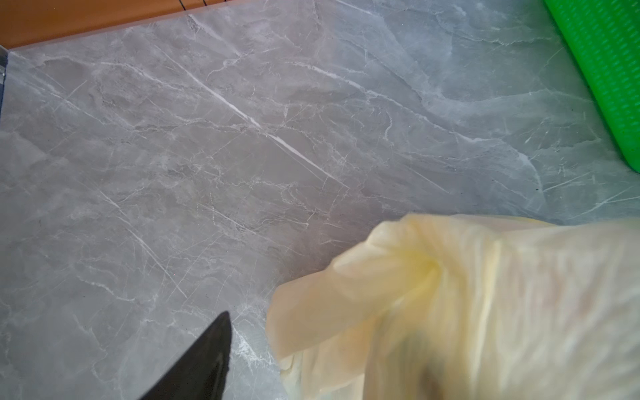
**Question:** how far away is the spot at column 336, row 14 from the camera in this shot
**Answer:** 35.4 centimetres

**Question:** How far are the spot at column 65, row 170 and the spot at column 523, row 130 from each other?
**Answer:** 63.6 centimetres

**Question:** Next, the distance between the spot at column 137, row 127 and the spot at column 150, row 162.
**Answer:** 5.8 centimetres

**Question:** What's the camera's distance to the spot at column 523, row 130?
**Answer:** 29.9 centimetres

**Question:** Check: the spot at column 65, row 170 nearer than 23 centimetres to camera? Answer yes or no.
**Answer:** No

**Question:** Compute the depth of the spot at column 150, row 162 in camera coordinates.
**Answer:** 31.5 centimetres

